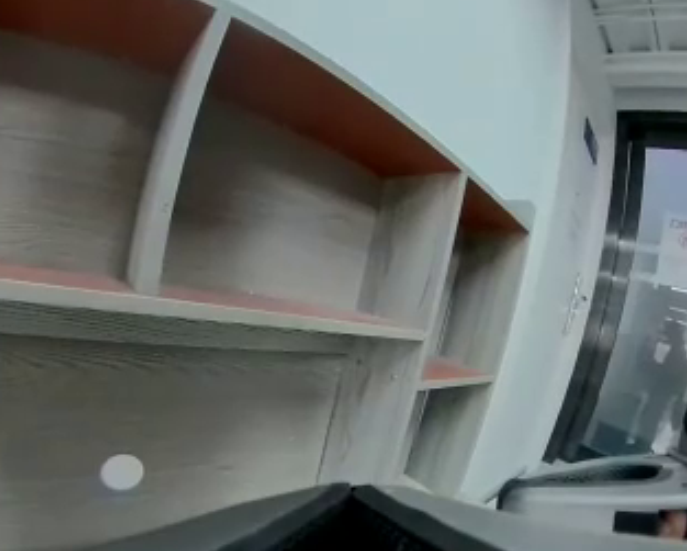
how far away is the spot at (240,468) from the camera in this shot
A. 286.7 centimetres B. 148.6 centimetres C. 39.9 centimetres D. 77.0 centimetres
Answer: C.
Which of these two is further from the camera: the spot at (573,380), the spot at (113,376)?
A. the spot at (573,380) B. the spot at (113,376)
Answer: A.
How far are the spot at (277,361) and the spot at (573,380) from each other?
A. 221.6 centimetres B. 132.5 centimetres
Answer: A.
